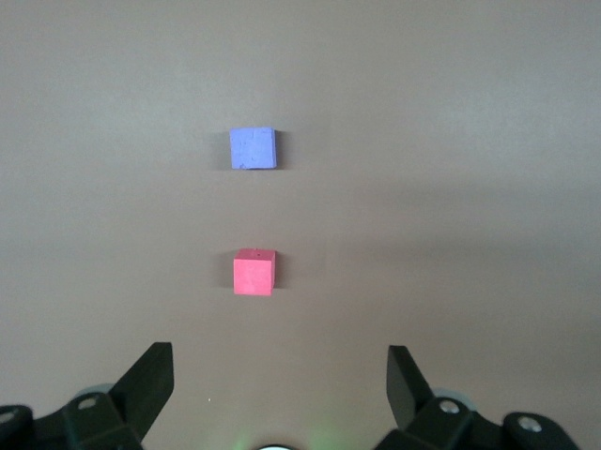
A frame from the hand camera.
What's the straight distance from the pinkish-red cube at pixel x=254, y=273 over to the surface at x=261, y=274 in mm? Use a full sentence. The distance of the pinkish-red cube at pixel x=254, y=273 from the surface at x=261, y=274 is about 11 millimeters.
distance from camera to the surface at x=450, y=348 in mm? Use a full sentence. The surface at x=450, y=348 has a depth from the camera of 660 millimeters.
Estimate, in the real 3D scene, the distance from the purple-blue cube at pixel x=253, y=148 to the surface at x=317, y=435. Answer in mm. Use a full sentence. Taking depth into account, the purple-blue cube at pixel x=253, y=148 and the surface at x=317, y=435 are 557 millimeters apart.
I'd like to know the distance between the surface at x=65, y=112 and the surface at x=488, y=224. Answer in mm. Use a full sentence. A string stretched from the surface at x=65, y=112 to the surface at x=488, y=224 would measure 721 millimeters.
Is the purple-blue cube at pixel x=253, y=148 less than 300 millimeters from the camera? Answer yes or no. no
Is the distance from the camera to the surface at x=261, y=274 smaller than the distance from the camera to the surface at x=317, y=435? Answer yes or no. yes
